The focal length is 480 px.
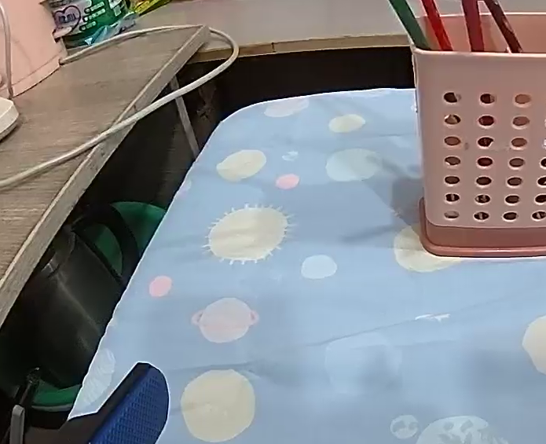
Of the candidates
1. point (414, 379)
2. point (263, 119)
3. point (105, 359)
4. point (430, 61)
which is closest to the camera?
point (430, 61)

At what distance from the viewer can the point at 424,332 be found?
0.267m

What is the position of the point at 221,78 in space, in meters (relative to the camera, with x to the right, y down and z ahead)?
(-0.080, -0.212, 0.697)

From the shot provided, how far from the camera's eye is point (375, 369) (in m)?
0.259

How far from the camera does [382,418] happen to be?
0.236 m

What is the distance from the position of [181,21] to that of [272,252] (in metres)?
0.495

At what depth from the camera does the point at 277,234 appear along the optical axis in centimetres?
36.0

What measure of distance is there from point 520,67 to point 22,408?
51.7 centimetres

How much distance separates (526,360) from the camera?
0.769 feet

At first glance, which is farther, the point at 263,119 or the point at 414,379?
the point at 263,119

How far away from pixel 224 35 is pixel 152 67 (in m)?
0.121

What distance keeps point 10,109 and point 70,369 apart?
0.300m

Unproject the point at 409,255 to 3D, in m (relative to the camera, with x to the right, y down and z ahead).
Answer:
(0.091, 0.023, 0.315)

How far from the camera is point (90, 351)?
1.789 ft

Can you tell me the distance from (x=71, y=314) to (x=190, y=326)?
0.280 metres

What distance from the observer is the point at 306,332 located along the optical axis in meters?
0.289

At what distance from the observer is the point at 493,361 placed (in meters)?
0.241

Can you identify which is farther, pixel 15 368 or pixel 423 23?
pixel 15 368

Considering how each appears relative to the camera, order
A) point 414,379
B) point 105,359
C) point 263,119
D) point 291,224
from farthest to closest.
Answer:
point 263,119 > point 291,224 > point 105,359 > point 414,379

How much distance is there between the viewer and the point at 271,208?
0.384m

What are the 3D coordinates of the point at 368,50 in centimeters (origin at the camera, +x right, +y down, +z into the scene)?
(10.8, -20.5, 54.3)

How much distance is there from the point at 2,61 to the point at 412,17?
0.524 metres

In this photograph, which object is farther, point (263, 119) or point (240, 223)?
point (263, 119)
